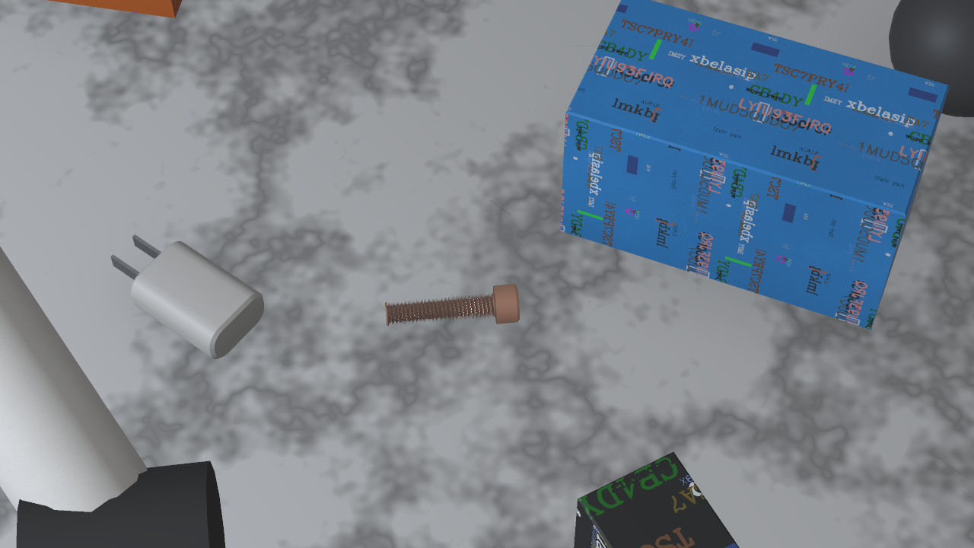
(1) What is the depth value of the surface at <371, 138>? I need it in mm. No need to be exact. Number only.
Solution: 785
(2) Is it the bolt @ <493, 305> or the surface at <18, 501> that's farther from the camera?
Solution: bolt @ <493, 305>
(3) Tell me the distance from the viewpoint to the surface at <113, 259>. I need it in mm. No need to be exact. Number only.
Solution: 734
(4) What's the camera's distance to the box @ <746, 157>? I need it in mm. No need to be exact. Number only.
Solution: 679
(5) Find the distance between the box @ <746, 157> and the surface at <840, 44>. I need it in mm. No need to be exact. Number only.
Solution: 161
